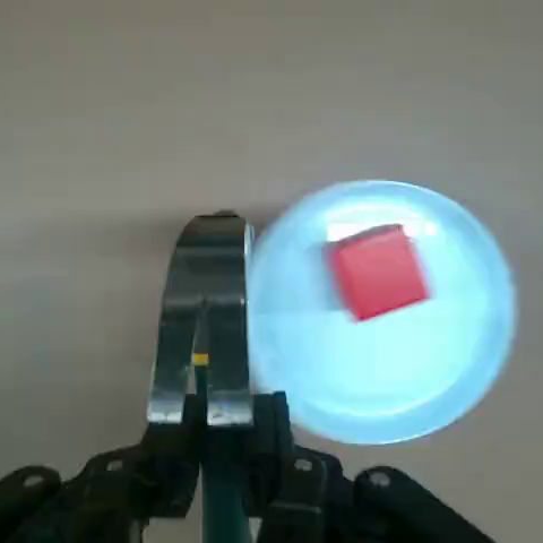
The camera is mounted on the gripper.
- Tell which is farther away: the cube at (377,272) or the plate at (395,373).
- the plate
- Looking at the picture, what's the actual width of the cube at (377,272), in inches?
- 2.1 in
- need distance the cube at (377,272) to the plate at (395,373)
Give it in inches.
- 3.6 in
